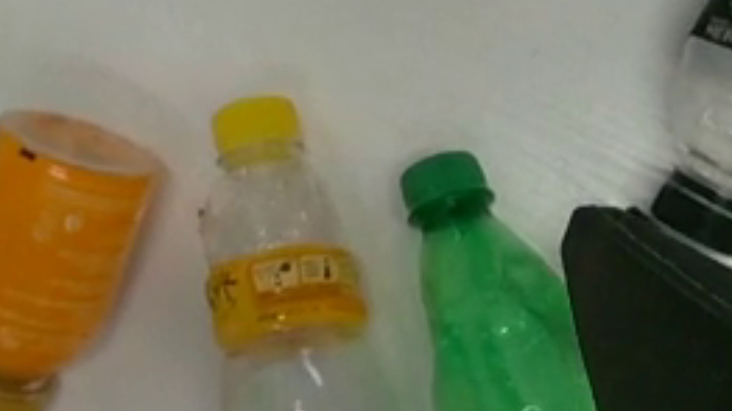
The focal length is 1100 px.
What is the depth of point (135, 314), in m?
0.44
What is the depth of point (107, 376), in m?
0.43
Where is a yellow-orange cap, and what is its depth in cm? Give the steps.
Position in the image: (264, 121)
Edges: (212, 130), (298, 115)
Size in the image = √((298 - 212)² + (130 - 115)²) = 87 px
True size ≈ 3.3 cm
Depth = focal length × true size / size in the image = 1100 × 3.3 / 87 = 41.7 cm
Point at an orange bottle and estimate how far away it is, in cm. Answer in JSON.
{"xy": [62, 191], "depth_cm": 38.1}
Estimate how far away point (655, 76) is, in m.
0.40
